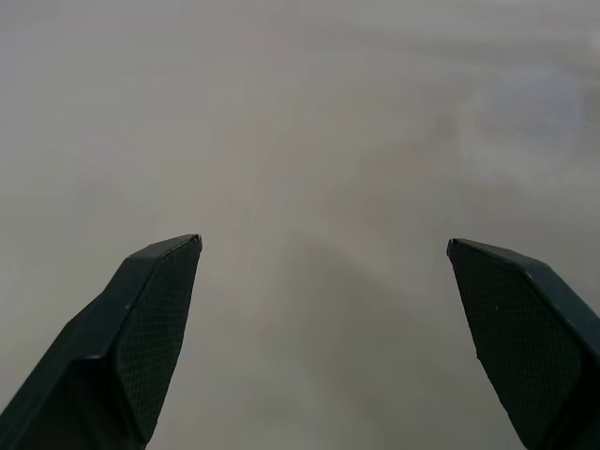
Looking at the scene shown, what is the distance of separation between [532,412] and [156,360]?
7.0 centimetres

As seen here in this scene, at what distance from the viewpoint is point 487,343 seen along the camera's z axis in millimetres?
82

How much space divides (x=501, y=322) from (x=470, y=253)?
1.6 centimetres

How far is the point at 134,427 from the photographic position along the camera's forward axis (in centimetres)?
6.4

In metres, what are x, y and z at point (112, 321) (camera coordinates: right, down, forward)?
(-0.030, 0.015, 0.059)

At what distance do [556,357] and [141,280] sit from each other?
73 mm

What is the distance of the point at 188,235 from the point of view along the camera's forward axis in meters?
0.098

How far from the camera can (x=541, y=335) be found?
0.065 meters

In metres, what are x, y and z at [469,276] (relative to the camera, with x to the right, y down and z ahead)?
(0.041, 0.012, 0.089)

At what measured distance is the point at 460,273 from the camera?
0.093 m

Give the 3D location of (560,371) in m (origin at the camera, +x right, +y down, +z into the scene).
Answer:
(0.043, 0.024, 0.061)

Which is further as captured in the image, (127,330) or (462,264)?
(462,264)

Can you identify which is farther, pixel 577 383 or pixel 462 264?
pixel 462 264

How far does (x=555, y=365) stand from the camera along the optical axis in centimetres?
6.2

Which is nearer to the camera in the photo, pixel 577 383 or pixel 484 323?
pixel 577 383

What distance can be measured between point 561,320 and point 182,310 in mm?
77

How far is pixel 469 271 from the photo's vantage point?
0.290 feet

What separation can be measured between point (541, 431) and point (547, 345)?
15mm

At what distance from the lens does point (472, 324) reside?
0.089 meters

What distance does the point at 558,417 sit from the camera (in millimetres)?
61
